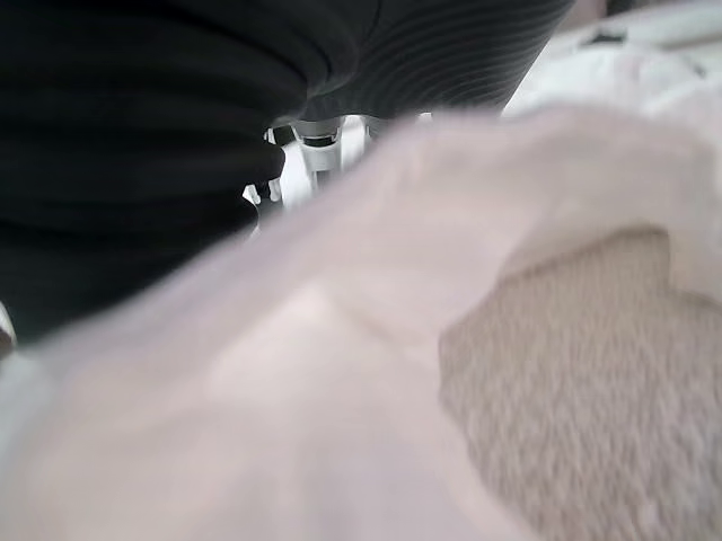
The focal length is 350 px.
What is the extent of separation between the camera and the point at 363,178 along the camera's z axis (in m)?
0.083

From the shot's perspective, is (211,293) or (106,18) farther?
(211,293)

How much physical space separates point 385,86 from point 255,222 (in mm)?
48

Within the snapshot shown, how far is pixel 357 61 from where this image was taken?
66mm

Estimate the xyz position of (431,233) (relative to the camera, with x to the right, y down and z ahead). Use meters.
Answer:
(0.021, -0.013, 0.083)

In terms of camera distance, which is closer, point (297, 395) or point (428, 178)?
point (297, 395)

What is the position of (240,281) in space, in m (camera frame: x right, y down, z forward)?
(-0.020, -0.001, 0.069)

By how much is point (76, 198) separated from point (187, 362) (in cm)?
3.1

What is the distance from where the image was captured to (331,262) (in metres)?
0.077

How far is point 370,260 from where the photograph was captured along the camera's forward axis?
7.9 cm

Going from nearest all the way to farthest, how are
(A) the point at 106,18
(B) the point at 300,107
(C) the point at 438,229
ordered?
(A) the point at 106,18 → (B) the point at 300,107 → (C) the point at 438,229

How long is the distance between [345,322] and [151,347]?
0.035 m

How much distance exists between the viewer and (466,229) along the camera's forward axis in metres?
0.084

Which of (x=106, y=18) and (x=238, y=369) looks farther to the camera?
(x=238, y=369)

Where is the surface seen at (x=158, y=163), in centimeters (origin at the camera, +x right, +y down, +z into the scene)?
(-2.6, -1.8, 5.1)

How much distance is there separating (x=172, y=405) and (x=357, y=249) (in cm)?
4.7

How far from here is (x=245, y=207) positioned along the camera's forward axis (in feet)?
0.204

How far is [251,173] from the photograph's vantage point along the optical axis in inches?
2.30

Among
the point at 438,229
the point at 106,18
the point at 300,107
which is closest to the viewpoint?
the point at 106,18

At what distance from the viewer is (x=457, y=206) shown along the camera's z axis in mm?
88

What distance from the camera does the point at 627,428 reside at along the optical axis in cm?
6.0

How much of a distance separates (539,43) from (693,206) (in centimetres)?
5.3

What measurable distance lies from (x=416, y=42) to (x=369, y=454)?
79 millimetres
